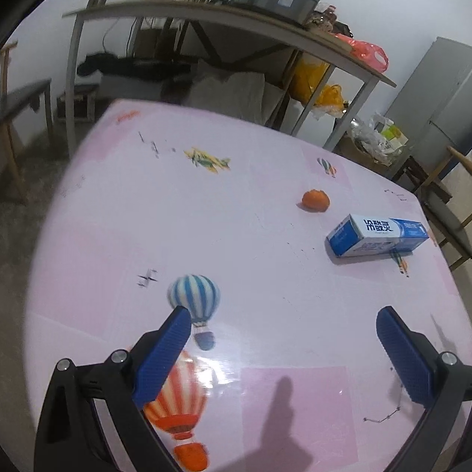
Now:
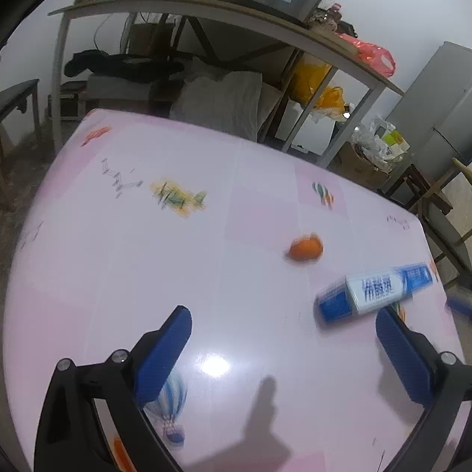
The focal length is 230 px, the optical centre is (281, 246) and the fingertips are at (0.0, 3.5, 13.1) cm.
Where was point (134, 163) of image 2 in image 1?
[166, 136]
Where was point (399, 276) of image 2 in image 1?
[396, 223]
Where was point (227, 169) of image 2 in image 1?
[245, 144]
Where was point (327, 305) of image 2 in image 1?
[336, 237]
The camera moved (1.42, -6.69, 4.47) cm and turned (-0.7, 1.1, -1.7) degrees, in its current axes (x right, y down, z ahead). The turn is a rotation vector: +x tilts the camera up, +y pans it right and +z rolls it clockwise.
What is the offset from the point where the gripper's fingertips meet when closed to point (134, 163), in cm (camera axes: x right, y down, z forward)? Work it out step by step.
Match in image 1: (166, 136)
Lens distortion: too large to triangulate
Estimated depth ~ 23.6 cm
Right of the camera ~ -18.7 cm
Down from the camera ~ -10.6 cm
From the fingertips = (right, down, depth) - fingertips = (-18.7, -10.6, 23.6) - (0.0, 3.5, 13.1) = (-18.7, -14.1, 10.5) cm
Is that point where the fingertips would close? no
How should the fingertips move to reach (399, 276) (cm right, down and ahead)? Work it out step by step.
Match in image 1: (396, 223)
Lens distortion: too large to triangulate
Estimated depth ~ 25.2 cm
Right of the camera ~ 14.4 cm
Down from the camera ~ 3.7 cm
From the fingertips = (right, down, depth) - fingertips = (14.4, 3.7, 25.2) - (0.0, 3.5, 13.1) = (14.4, 0.2, 12.1) cm
Is that point where the fingertips would close? no
